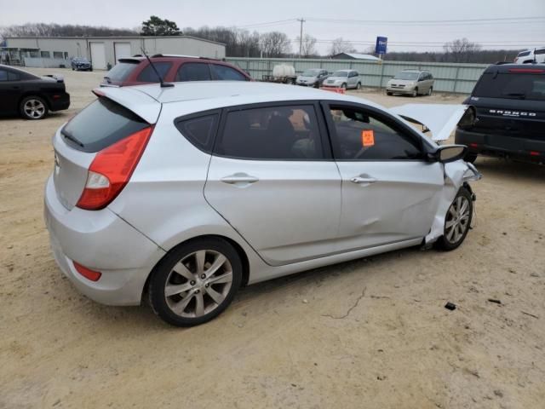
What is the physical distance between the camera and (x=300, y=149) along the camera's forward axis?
3207 millimetres

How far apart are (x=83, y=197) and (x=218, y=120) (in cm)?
97

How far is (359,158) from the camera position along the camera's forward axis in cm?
349

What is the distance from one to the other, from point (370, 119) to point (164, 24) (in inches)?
3214

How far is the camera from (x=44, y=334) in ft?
9.46

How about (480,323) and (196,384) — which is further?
(480,323)

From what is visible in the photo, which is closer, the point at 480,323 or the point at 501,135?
the point at 480,323

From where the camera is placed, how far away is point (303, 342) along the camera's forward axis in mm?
2900

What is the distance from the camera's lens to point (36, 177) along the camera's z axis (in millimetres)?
6230

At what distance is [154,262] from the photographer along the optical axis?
104 inches

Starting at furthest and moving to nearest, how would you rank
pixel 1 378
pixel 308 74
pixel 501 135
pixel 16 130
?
pixel 308 74 → pixel 16 130 → pixel 501 135 → pixel 1 378

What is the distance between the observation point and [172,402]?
7.77ft

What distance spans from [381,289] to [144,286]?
194cm

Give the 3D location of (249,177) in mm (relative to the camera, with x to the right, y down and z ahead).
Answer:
(-149, -177, 2852)

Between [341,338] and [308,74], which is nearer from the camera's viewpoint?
[341,338]

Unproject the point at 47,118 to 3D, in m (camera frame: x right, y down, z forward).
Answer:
(-6.17, -2.37, 11.86)

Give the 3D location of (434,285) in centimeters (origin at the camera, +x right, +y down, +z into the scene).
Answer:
(140, 69, 374)

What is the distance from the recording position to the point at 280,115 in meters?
3.19

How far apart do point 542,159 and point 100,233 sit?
21.8 feet

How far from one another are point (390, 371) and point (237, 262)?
1.20m

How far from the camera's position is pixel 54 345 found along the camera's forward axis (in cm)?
278

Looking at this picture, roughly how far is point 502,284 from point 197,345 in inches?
107

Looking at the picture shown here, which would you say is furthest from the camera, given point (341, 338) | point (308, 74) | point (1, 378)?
point (308, 74)
